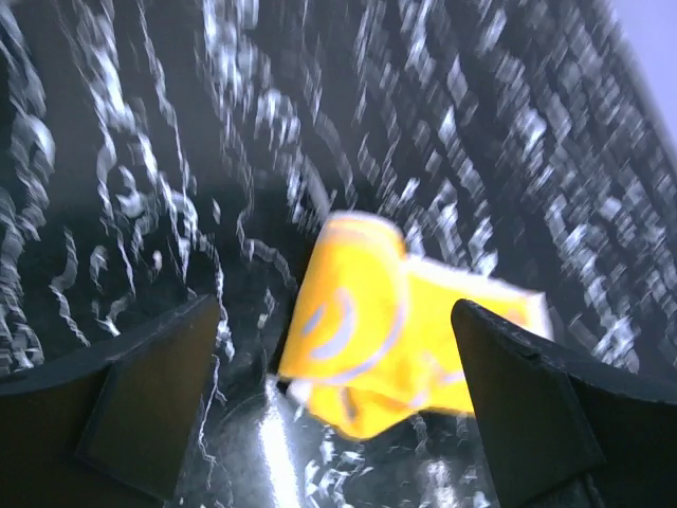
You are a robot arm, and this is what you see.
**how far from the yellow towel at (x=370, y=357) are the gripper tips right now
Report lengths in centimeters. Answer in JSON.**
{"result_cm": 14.6}

